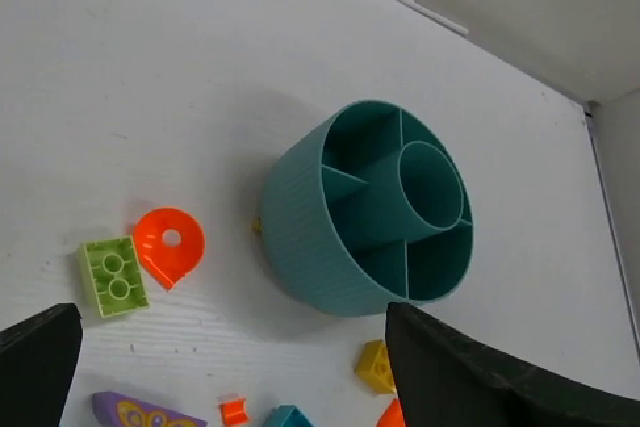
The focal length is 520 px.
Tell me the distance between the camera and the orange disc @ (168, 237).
Approx. 358 millimetres
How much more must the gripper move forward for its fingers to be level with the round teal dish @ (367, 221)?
Approx. 158 millimetres
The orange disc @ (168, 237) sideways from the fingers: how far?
Left: 50 millimetres
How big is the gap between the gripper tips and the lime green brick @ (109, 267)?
Approx. 192 millimetres
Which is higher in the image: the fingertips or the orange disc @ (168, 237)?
The orange disc @ (168, 237)
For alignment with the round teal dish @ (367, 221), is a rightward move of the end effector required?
Yes
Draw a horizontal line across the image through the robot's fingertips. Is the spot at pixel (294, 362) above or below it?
Below
